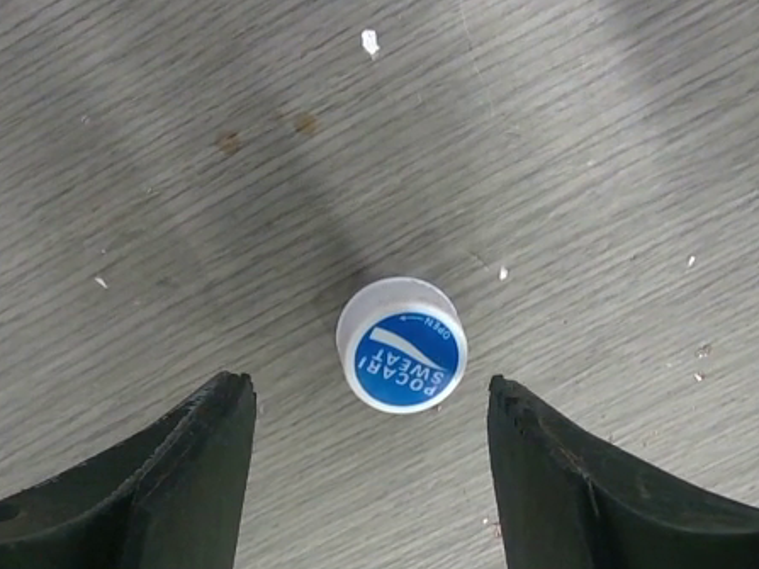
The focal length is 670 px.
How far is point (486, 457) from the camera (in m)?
0.187
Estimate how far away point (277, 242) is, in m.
0.154
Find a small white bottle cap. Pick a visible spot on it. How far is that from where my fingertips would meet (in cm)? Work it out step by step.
Where the fingertips would meet: pixel (368, 394), depth ≈ 14.9 cm
Small white bottle cap: pixel (403, 347), depth ≈ 15.2 cm
Ahead = object depth - fingertip depth = 15.2 - 14.9 = 0.3 cm
Right of the fingertips ≈ 0.8 cm
Down from the fingertips ≈ -1.0 cm
Total distance = √(ahead² + right² + down²) = √(0.3² + 0.8² + (-1.0)²) = 1.3 cm
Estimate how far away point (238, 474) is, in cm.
13.6
